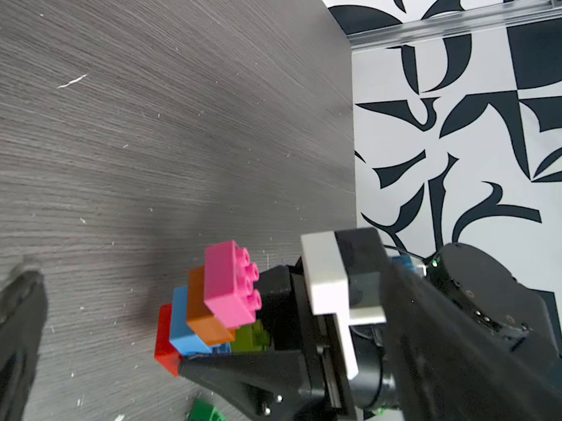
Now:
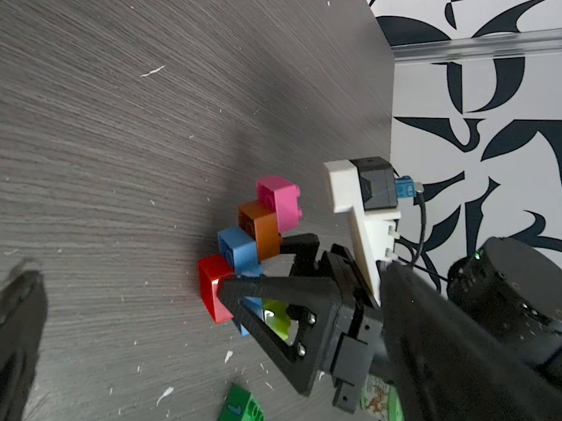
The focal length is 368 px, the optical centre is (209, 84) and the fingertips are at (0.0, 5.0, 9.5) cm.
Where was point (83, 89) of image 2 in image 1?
out of view
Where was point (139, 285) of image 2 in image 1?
[73, 312]
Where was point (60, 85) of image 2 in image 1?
out of view
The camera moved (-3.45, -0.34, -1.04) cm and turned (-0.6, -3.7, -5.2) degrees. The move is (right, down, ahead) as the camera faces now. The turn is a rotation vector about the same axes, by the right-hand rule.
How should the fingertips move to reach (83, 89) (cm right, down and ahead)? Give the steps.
Same point in image 1: out of view, so can't triangulate
Estimated depth ~ 21.9 cm
Right of the camera = (x - centre x) * depth / focal length = (83 - 209) * 21.9 / 368 = -7.5 cm
Down from the camera = (y - centre y) * depth / focal length = (89 - 84) * 21.9 / 368 = 0.3 cm
From the fingertips = (right, down, depth) - fingertips = (-7.5, 0.3, 21.9) - (0.0, 5.0, 9.5) = (-7.5, -4.7, 12.4) cm
Between the fingers? no
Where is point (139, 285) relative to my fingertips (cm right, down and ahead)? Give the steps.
Same point in image 1: (73, 312)
Lens distortion: small
With the camera's turn undone = (73, 312) rotated by (0.6, 3.7, 5.2) degrees = (81, 290)
Disparity in x = 81 - 139 = -58 px
Pixels from centre = 81 - 209 = -128 px
Depth = (focal length * move right - pixels from centre * move ahead) / disparity = (368 * (-3.45) - (-128) * (-1.04)) / (-58) = (-1269.6 - 133.12) / (-58) = -1402.72 / (-58) = 24.2 cm
Right of the camera ~ -4.6 cm
Down from the camera ~ 12.5 cm
From the fingertips = (right, down, depth) - fingertips = (-4.6, 12.5, 24.2) - (0.0, 5.0, 9.5) = (-4.6, 7.5, 14.7) cm
Between the fingers? no
